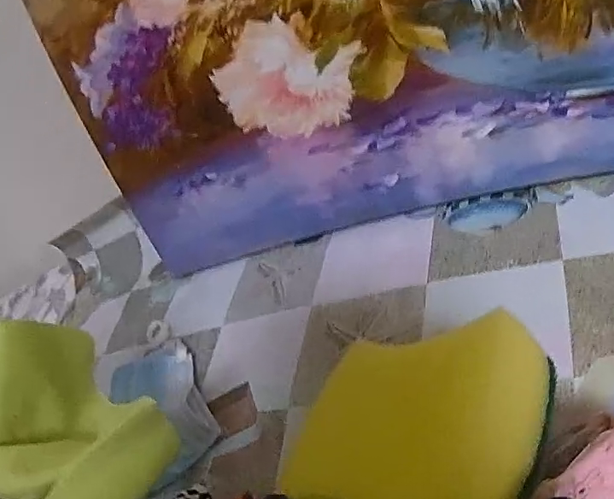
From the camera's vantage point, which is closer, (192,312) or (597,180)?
(597,180)

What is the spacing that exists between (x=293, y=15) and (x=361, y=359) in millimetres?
182

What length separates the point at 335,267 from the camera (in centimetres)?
29.9

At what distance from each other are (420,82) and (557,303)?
0.424 ft

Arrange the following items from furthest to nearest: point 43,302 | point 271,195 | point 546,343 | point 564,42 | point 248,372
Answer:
point 43,302
point 271,195
point 248,372
point 564,42
point 546,343

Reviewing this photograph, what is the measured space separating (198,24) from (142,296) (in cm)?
22.2

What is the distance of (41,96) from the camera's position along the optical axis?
1.467ft

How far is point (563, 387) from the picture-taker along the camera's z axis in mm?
178

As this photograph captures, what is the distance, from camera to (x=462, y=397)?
0.431 feet

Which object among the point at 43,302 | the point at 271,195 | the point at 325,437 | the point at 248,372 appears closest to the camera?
the point at 325,437

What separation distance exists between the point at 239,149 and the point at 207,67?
5.4 cm

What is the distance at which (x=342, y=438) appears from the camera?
163 millimetres

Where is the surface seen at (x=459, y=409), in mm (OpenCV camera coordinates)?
(40, 42, 129)

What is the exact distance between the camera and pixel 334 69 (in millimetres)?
268

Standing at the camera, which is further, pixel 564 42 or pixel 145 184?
pixel 145 184

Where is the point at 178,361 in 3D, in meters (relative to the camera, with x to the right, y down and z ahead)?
(-0.078, 0.063, 0.301)

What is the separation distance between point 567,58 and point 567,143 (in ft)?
0.148

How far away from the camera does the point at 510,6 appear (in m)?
0.217

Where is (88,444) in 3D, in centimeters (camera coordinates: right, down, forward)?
(-7.2, 5.6, 14.8)

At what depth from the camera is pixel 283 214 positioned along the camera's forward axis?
0.328 meters

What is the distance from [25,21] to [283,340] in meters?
0.371

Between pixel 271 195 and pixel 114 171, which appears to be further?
pixel 114 171

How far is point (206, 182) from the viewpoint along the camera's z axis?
33.6 centimetres
